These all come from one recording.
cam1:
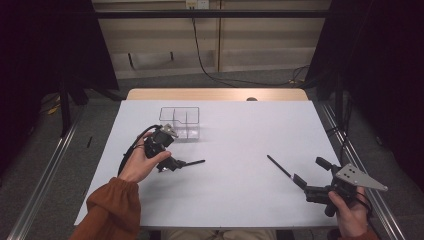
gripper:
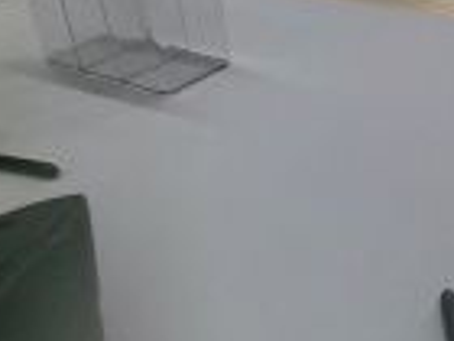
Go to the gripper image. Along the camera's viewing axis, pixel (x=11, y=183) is 38cm out.
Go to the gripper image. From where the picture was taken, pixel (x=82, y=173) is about 38cm away.
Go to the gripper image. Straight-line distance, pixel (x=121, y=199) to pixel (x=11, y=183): 6cm.
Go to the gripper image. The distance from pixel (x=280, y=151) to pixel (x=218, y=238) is 8cm.
